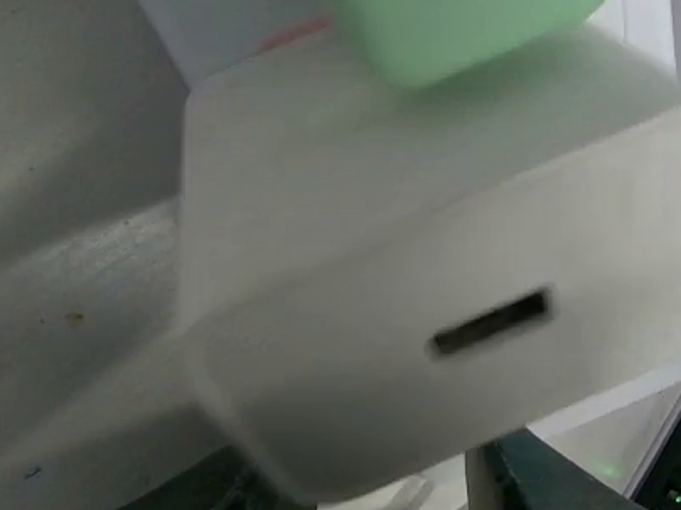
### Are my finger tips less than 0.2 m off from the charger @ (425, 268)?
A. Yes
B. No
A. Yes

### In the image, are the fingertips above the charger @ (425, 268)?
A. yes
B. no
B. no

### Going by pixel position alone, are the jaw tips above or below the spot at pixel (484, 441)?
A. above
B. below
A. above

